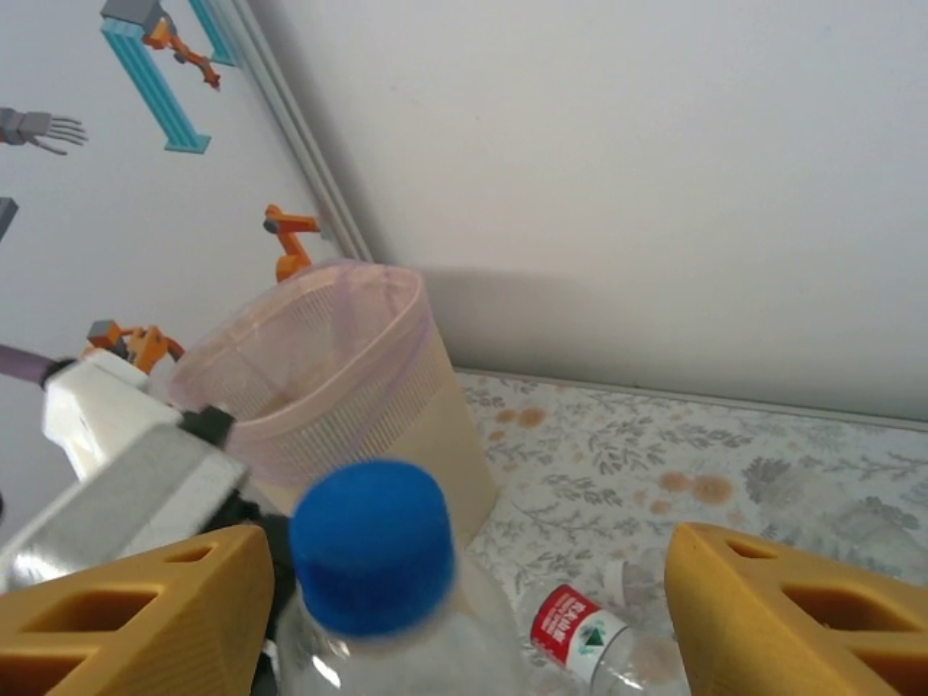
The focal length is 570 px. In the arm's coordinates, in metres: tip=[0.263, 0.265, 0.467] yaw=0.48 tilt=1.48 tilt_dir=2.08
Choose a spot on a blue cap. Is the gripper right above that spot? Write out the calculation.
Blue cap: pixel (370, 544)
Where the gripper would land: below the image
Offset right in the image ≈ -0.016 m
Offset up in the image ≈ 0.005 m
Image right, in the arm's axes = (cos(yaw), sin(yaw)) = (cos(0.48), sin(0.48)) = (0.887, 0.462)
Image up, in the arm's axes = (-sin(yaw), cos(yaw)) = (-0.462, 0.887)
Move = offset right × image right + offset up × image up = -0.016 × (0.887, 0.462) + 0.005 × (-0.462, 0.887) = (-0.017, -0.003) m
New position = tip + move = (0.263, 0.265) + (-0.017, -0.003) = (0.246, 0.262) m
Length of the move = √((-0.017)² + (-0.003)²) = 0.017 m
Lined up (within 0.02 m)? 0.017 < 0.02, so yes
